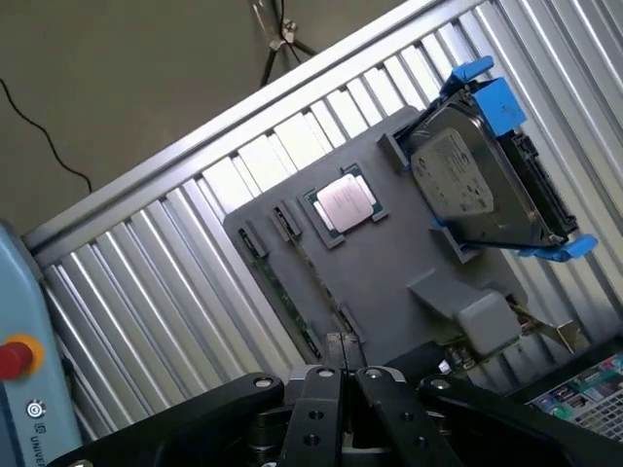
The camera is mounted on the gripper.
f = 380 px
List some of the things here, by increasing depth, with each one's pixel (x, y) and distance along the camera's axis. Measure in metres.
- hard disk drive: [484, 186], 0.233 m
- CPU processor chip: [348, 201], 0.337 m
- gray plastic tray: [370, 271], 0.353 m
- black tripod: [280, 31], 0.804 m

